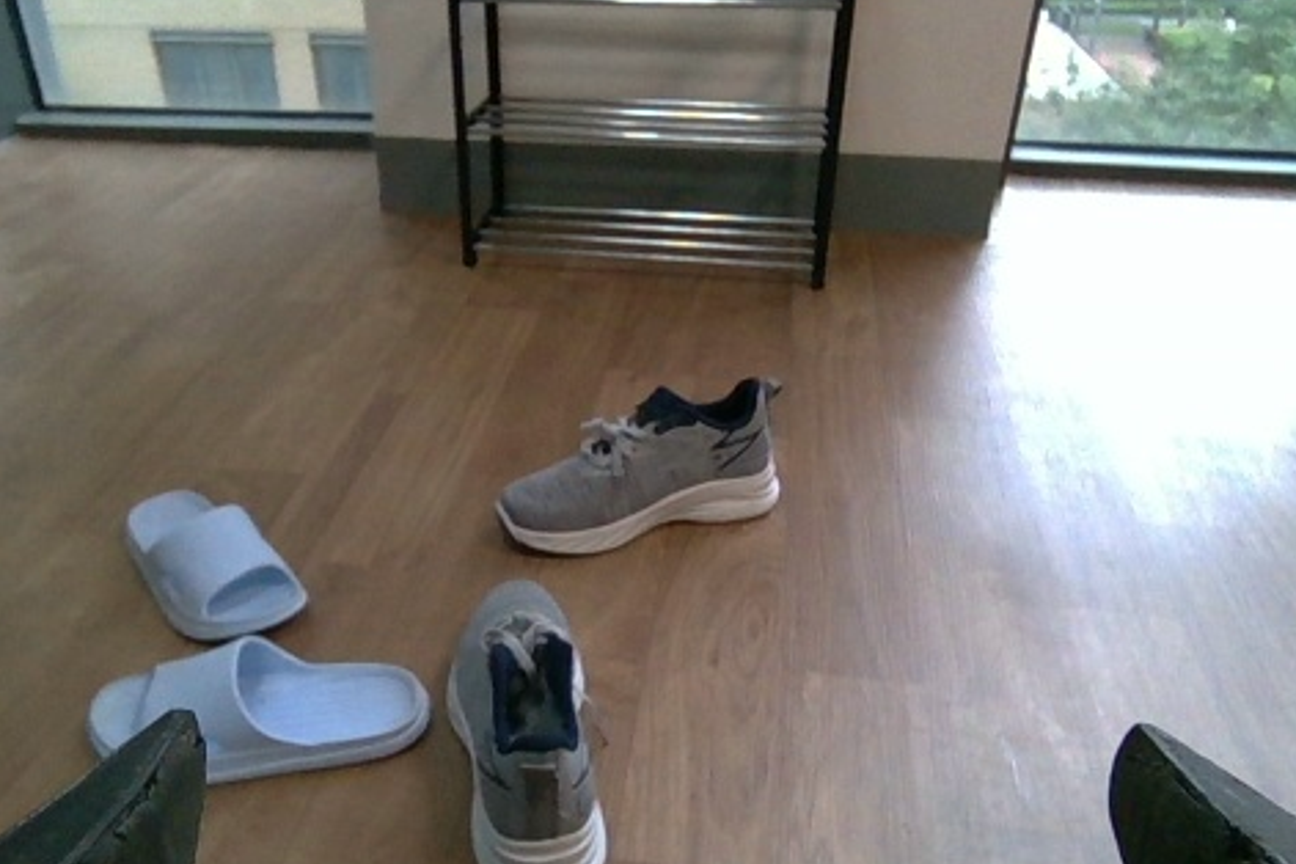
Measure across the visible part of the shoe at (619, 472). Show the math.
True size ≈ 24.8 cm
Opposite edges: (498, 500), (769, 439)
Apparent size = √((769 − 498)² + (500 − 439)²) = 278 px
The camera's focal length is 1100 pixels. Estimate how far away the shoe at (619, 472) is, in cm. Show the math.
Depth = focal length × true size / apparent size = 1100 × 24.8 / 278 = 98.1 cm
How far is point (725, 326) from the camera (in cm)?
142.1
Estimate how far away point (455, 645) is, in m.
0.89
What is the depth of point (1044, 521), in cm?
103.7
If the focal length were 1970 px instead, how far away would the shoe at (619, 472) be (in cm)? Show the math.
Depth = focal length × true size / apparent size = 1970 × 24.8 / 278 = 175.7 cm
